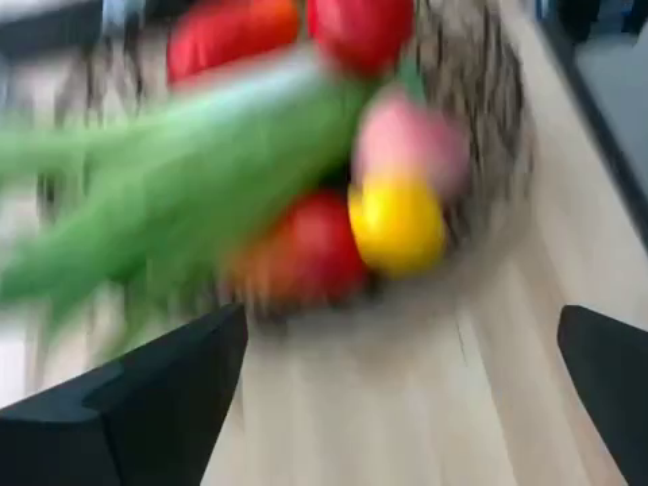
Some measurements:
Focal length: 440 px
Q1. From the camera, how far is the point at (539, 236) in centimeters? Number only.
A1. 36.5

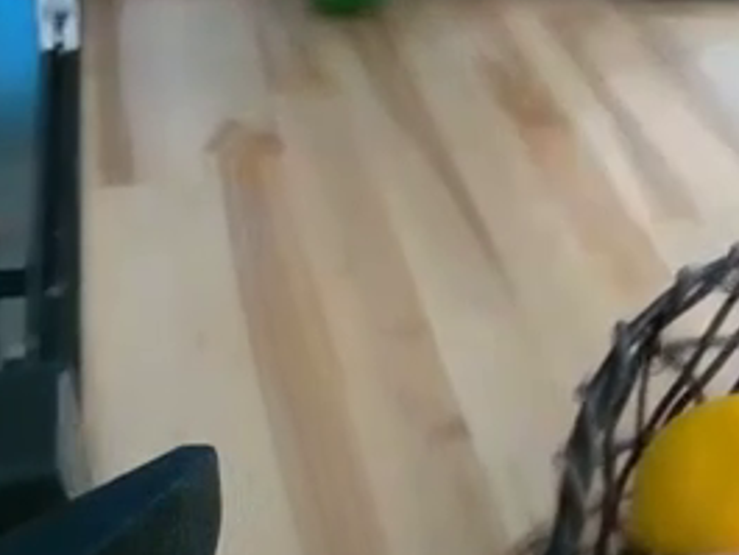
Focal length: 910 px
Q2. From the camera, how far is the point at (553, 90) in centimeters? Number only.
A2. 59.1

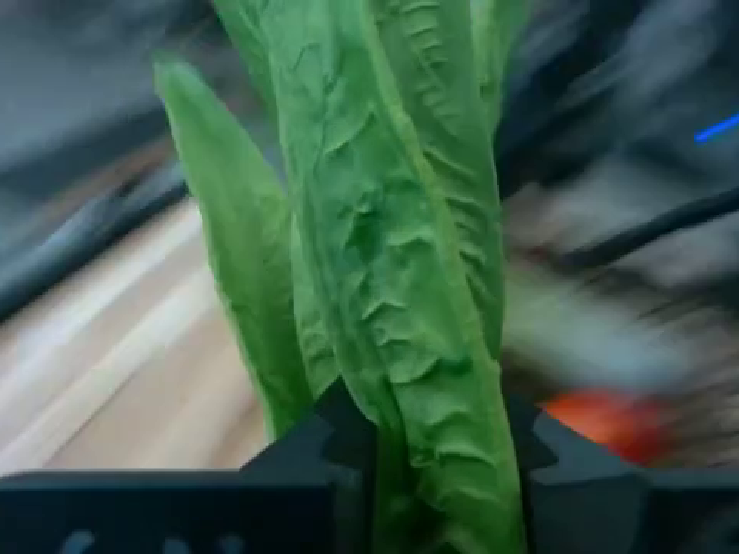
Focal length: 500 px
Q3. From the camera, how far is the point at (114, 425) in centimeters? Number only.
A3. 41.3

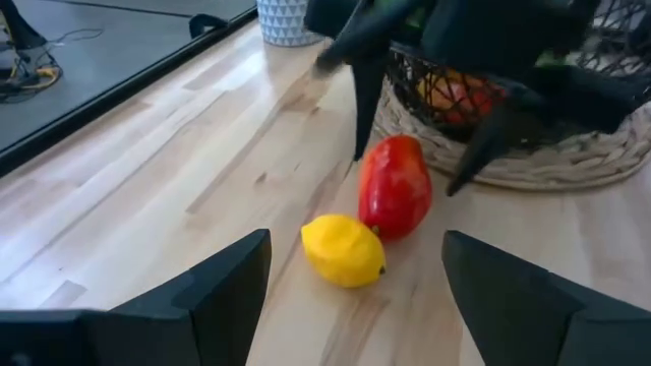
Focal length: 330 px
Q4. From the camera, how far is the point at (201, 205) in centimeters? Number only.
A4. 32.0

